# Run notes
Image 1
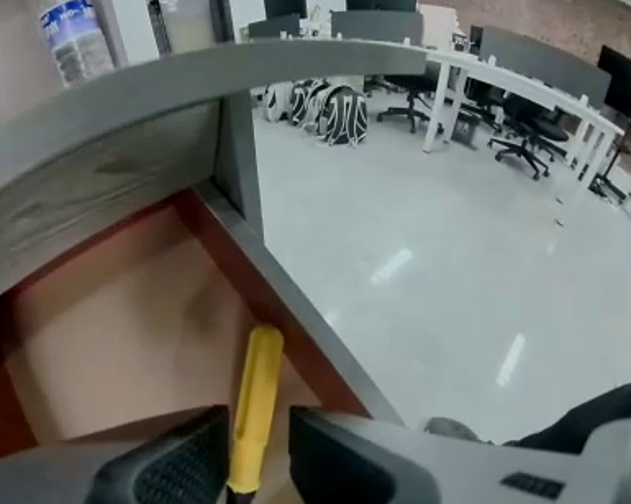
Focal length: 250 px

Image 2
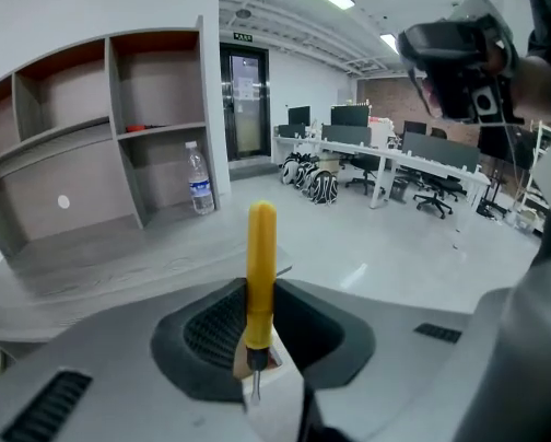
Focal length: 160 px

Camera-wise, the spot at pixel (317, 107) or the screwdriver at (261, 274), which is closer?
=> The screwdriver at (261, 274).
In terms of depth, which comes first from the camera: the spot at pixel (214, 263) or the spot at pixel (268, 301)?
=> The spot at pixel (268, 301).
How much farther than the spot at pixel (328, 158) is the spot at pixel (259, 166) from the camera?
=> About 30.8 inches.
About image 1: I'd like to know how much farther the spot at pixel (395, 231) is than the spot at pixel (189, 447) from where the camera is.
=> About 47.5 inches.
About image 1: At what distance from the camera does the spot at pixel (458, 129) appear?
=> About 93.5 inches.
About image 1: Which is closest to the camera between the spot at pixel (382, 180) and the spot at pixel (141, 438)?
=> The spot at pixel (141, 438).
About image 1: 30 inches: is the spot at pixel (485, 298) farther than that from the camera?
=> Yes.
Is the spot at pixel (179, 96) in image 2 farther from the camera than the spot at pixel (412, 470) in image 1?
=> Yes.
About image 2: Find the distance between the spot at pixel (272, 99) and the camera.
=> About 115.4 inches.
